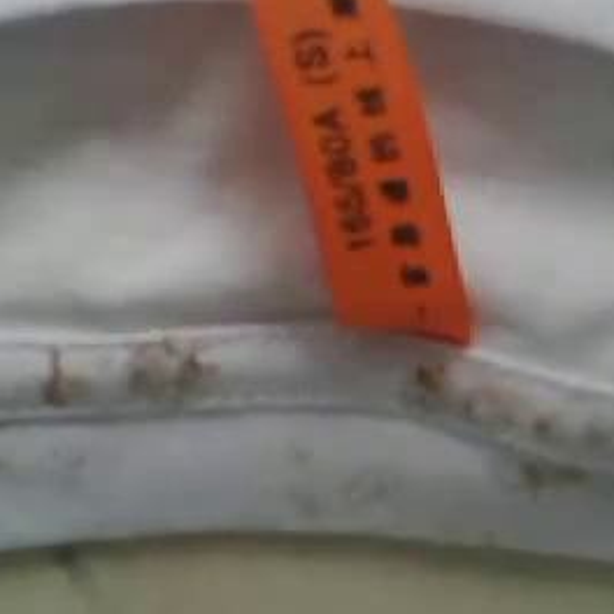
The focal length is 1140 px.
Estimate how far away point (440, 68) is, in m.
0.122
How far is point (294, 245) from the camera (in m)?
0.122
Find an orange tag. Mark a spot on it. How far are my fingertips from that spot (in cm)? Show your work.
Where the fingertips would meet: at (343, 468), depth ≈ 12.0 cm
Orange tag: at (329, 29), depth ≈ 10.6 cm
Ahead = object depth - fingertip depth = 10.6 - 12.0 = -1.4 cm
Right of the fingertips ≈ -0.2 cm
Down from the fingertips ≈ -4.4 cm
Distance = √(ahead² + right² + down²) = √((-1.4)² + (-0.2)² + (-4.4)²) = 4.6 cm
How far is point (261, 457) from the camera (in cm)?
12.9
